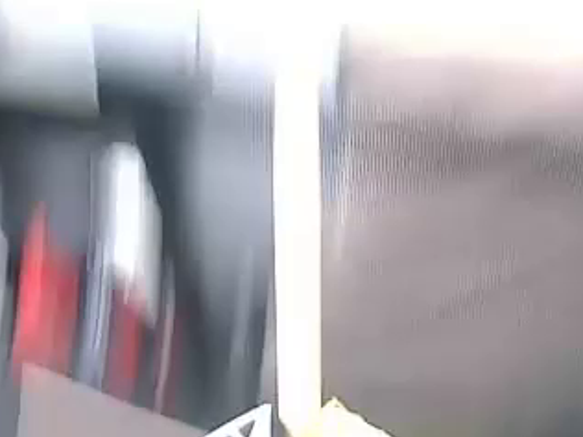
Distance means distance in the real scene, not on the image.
- Please give distance of the spot at (452, 120) from the spot at (497, 284).
- 113 mm
- Depth reading at the spot at (484, 48)?
- 505 mm
- What depth does the camera see the spot at (502, 290) at?
- 549 mm
- Can you tell if the spot at (524, 347) is more than 1000 mm away from the camera? True or false?
- False
- Need to know the nearer one: the spot at (452, 120) or the spot at (174, 249).
- The spot at (452, 120)
- Checking: how far is the spot at (443, 170) from my camera right now?
- 542 mm
